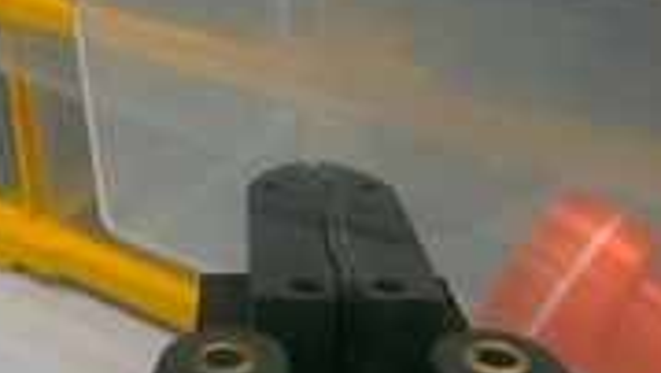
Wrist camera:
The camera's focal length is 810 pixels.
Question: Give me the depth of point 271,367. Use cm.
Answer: 7.3cm

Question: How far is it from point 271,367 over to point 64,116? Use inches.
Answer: 9.1in

